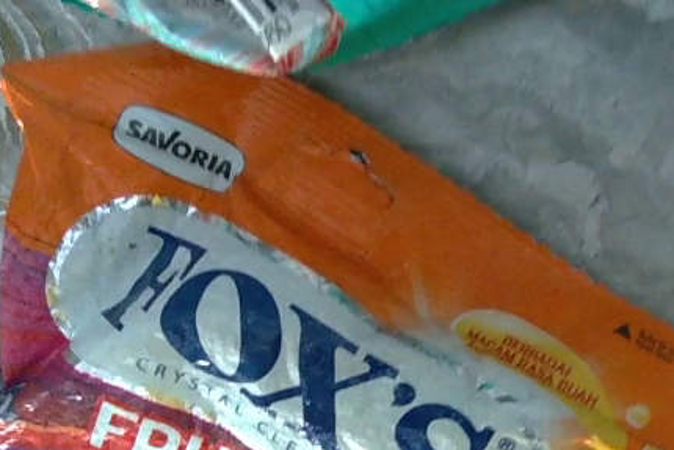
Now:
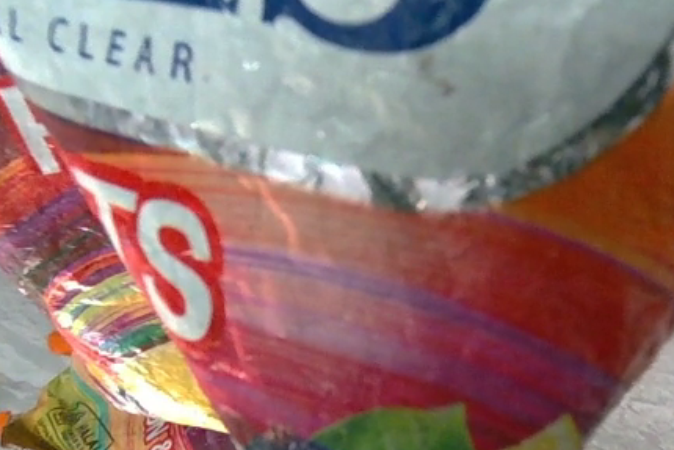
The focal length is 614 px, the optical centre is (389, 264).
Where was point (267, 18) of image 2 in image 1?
moved
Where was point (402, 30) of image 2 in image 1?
moved
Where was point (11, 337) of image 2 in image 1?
out of view
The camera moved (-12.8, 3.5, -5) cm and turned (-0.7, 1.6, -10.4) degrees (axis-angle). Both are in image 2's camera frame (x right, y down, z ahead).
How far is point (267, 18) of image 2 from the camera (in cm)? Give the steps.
In image 1: it moved, so can't triangulate
Depth ≈ 4.5 cm
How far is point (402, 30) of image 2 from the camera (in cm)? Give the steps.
In image 1: it moved, so can't triangulate
Depth ≈ 4.3 cm
